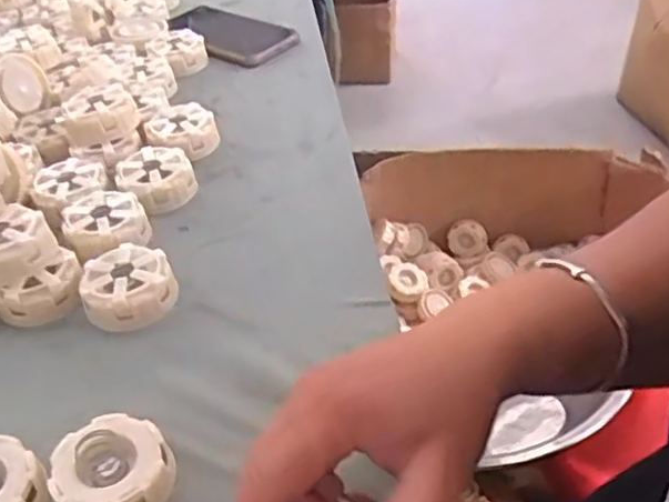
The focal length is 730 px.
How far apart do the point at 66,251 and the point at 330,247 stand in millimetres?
183

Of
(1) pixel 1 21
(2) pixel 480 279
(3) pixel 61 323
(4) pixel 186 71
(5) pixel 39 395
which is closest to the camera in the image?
(5) pixel 39 395

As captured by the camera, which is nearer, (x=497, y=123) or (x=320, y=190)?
(x=320, y=190)

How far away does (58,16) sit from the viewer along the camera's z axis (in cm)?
81.0

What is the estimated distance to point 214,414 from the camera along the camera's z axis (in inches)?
15.98

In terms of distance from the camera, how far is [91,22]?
753mm

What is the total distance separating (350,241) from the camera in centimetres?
51.1

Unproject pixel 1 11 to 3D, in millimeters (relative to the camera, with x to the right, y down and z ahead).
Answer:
(-380, -272, 824)

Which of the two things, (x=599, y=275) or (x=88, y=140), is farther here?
(x=88, y=140)

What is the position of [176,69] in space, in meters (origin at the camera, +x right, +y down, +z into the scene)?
(-0.158, -0.180, 0.727)

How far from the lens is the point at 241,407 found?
40.9 centimetres

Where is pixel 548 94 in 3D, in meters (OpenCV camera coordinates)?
(0.558, -0.406, 1.974)

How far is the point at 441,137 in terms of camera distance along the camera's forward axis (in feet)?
6.227

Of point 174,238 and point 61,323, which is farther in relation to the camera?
point 174,238

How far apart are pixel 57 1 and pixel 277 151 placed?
39.7cm

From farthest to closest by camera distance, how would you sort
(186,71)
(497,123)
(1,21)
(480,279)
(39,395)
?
(497,123) → (480,279) → (1,21) → (186,71) → (39,395)

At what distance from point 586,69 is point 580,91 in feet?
0.337

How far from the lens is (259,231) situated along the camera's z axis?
1.768 feet

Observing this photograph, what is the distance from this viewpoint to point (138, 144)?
60.4 cm

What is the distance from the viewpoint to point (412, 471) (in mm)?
284

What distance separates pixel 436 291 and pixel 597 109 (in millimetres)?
1023

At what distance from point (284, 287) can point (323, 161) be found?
0.150m
